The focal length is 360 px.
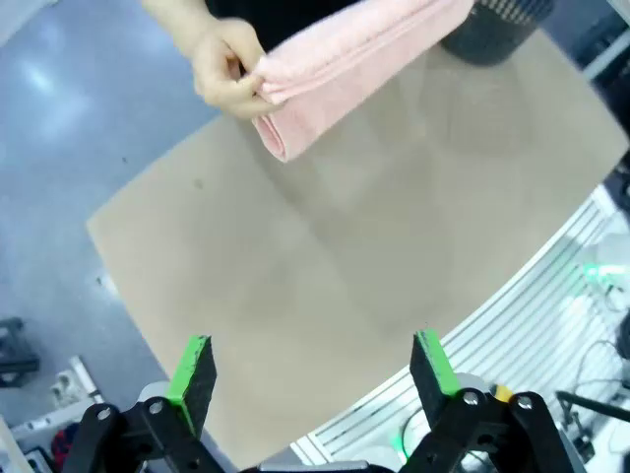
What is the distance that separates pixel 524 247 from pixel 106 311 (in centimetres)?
170.8

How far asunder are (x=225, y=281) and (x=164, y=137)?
130.6cm

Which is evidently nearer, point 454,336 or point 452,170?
point 452,170

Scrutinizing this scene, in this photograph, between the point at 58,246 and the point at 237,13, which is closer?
the point at 237,13

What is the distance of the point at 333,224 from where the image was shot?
0.64 m

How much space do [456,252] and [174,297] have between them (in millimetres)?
525

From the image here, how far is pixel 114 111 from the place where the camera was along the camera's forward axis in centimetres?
166.3

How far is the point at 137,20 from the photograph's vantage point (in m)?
1.76

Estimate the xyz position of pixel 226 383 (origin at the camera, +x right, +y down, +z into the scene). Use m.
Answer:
(-0.158, 0.255, 0.598)

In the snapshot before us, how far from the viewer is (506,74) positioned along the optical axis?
26.66 inches

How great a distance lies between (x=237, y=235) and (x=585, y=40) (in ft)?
8.54

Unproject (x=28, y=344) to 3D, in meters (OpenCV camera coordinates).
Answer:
(-1.600, 0.570, 1.479)

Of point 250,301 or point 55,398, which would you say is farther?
point 55,398

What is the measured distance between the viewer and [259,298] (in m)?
0.62

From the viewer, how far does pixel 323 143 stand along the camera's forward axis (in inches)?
25.91

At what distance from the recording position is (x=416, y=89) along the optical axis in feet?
2.21

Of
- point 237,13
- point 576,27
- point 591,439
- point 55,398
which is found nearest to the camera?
point 237,13

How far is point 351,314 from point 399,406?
0.941 feet

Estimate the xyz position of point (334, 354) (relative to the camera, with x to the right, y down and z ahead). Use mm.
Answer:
(34, 195, 603)

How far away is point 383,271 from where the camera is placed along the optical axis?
62.2 centimetres

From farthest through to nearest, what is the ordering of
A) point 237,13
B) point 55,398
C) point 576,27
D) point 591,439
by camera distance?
point 576,27 > point 55,398 > point 591,439 > point 237,13

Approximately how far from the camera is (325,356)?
0.60 metres

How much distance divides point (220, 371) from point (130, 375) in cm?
119.3
